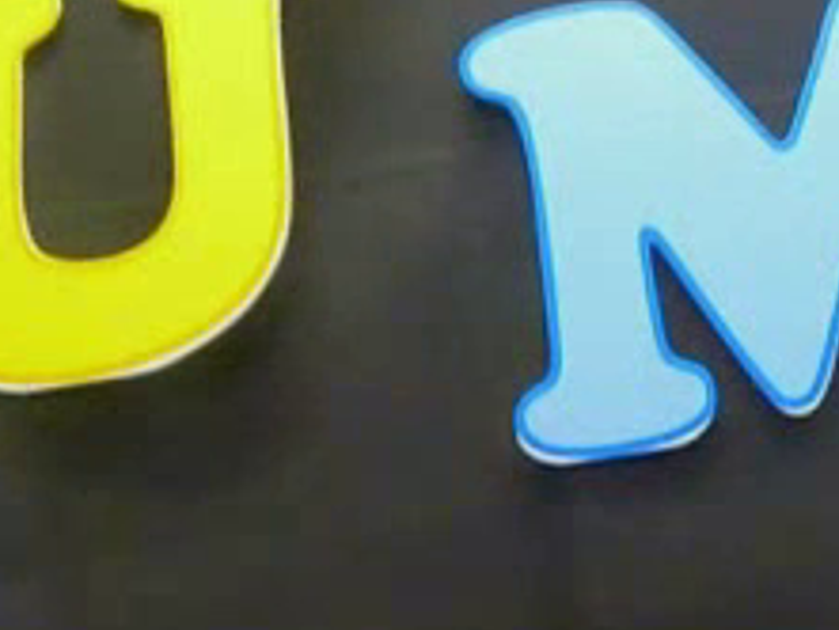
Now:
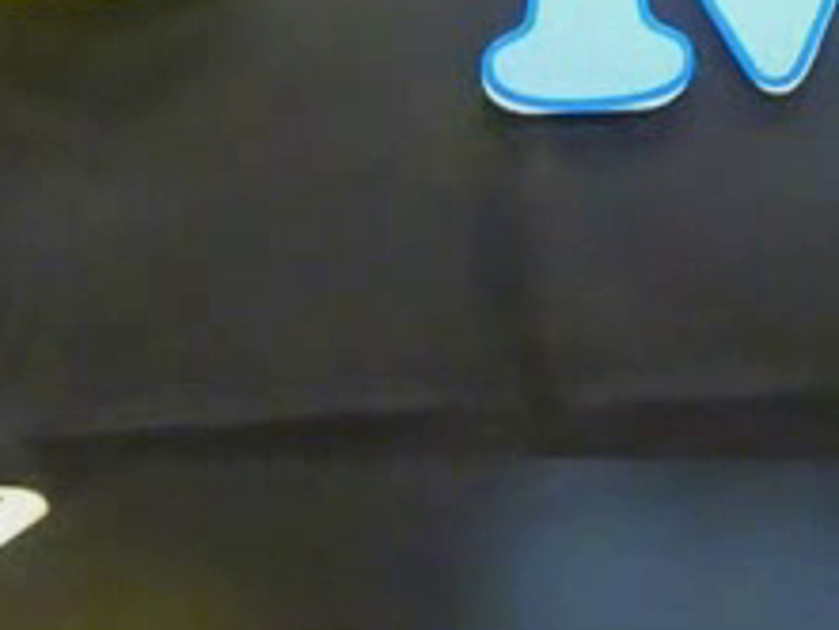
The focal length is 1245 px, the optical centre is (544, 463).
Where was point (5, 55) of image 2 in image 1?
[65, 431]
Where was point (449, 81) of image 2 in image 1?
[485, 438]
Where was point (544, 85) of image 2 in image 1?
[576, 434]
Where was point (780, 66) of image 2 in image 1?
[800, 386]
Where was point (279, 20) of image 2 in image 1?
[316, 386]
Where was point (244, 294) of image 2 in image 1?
out of view
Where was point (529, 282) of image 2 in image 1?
[587, 620]
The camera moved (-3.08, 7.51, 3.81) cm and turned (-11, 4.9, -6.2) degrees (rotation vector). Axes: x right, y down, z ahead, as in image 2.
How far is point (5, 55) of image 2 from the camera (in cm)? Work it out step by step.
Same point in image 1: (65, 431)
Lens distortion: too large to triangulate
Depth by eye: about 59.9 cm
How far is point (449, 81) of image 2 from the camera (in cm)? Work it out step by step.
Same point in image 1: (485, 438)
Lens distortion: too large to triangulate
Depth by eye: about 62.0 cm
